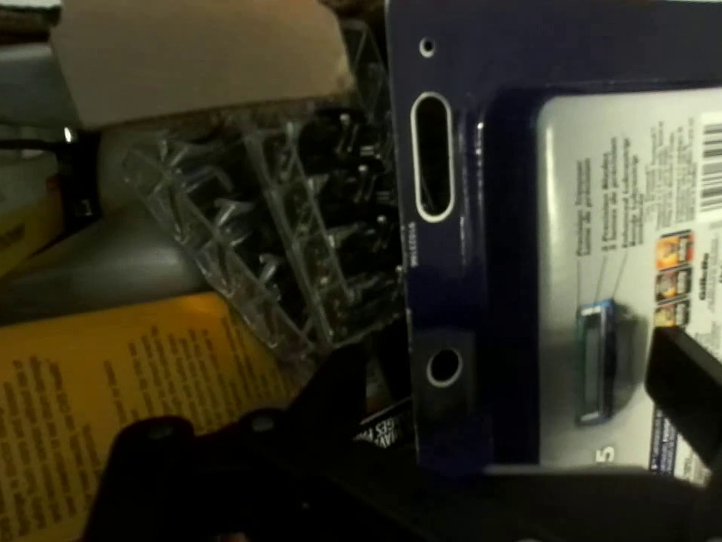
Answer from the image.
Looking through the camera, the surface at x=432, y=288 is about 13.4 centimeters away.
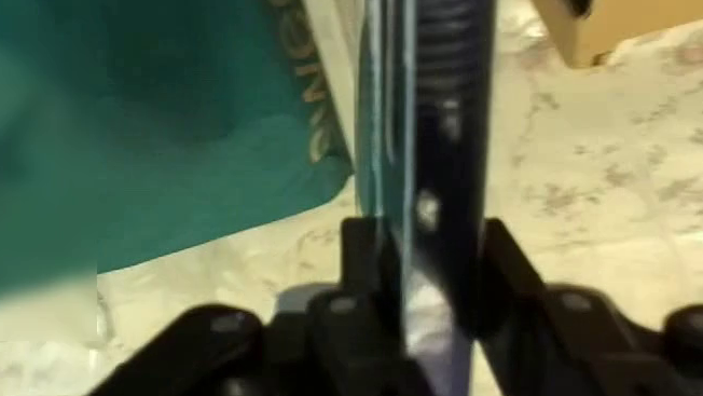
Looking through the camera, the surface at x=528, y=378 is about 13.7 centimeters away.
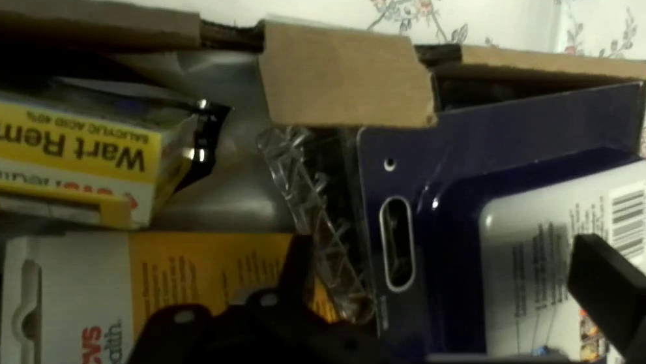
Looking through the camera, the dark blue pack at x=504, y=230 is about 15.1 centimeters away.
